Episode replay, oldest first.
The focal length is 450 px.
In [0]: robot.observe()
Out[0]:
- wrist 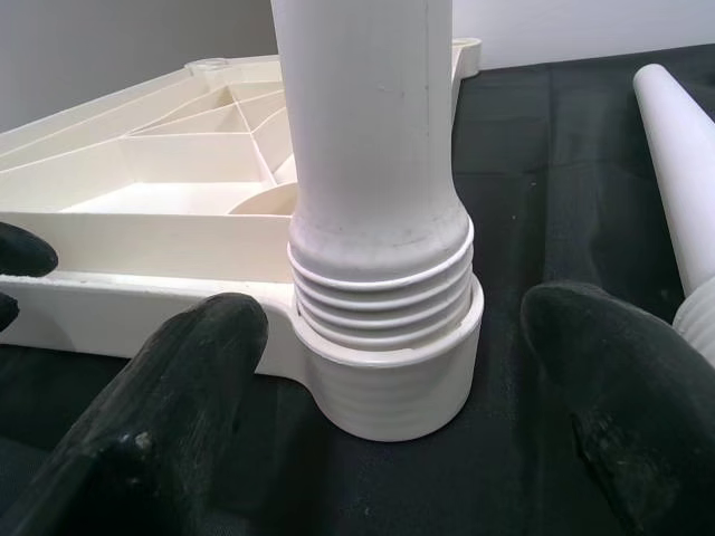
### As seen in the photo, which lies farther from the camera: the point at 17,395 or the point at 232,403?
point at 17,395

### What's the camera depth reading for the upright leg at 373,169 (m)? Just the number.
0.092

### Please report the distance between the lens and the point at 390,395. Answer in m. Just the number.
0.119

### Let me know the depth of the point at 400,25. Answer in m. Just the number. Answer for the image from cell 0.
0.080

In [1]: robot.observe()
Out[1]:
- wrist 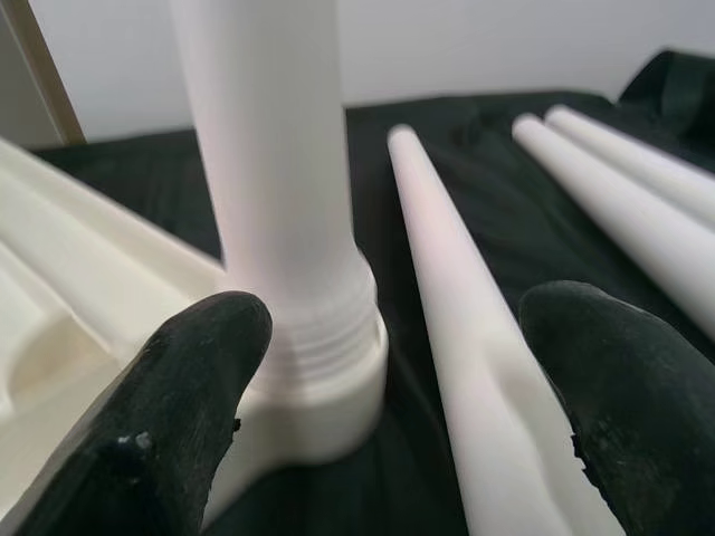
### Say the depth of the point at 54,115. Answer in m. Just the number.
0.451

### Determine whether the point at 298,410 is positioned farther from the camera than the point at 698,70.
No.

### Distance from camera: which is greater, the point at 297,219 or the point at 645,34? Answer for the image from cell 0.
point at 645,34

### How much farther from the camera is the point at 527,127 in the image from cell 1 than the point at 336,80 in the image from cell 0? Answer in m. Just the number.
0.334

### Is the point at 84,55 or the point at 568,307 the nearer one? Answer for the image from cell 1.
point at 568,307

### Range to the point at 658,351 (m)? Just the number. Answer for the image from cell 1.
0.066

